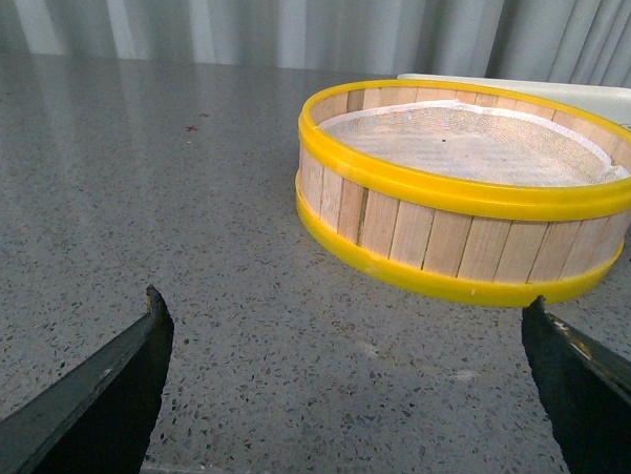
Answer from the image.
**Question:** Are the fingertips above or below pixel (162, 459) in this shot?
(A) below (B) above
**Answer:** B

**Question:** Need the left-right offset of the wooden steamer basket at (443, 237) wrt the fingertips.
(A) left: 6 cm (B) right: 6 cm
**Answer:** B

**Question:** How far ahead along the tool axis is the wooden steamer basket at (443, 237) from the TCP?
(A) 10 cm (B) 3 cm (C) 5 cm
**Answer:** A

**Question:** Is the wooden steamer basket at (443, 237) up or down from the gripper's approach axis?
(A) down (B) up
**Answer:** A

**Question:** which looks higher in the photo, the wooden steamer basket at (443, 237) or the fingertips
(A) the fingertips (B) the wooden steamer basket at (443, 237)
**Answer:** B

